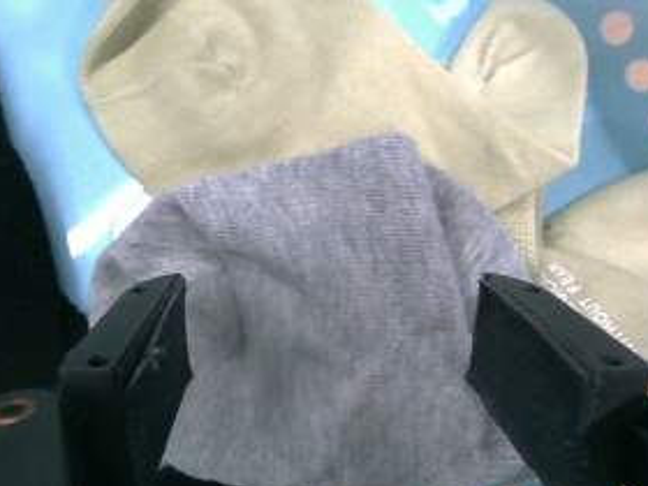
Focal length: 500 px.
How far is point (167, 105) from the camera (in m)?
0.133
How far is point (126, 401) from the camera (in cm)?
6.7
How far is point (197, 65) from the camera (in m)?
0.133
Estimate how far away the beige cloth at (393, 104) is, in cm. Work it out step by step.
Actual size ≈ 12.9 cm
Edge pixels: (89, 50), (577, 137)
Size in the image = √((577 − 89)² + (137 − 50)²) = 496 px
Depth = focal length × actual size ÷ size in the image = 500 × 12.9 ÷ 496 = 13.0 cm
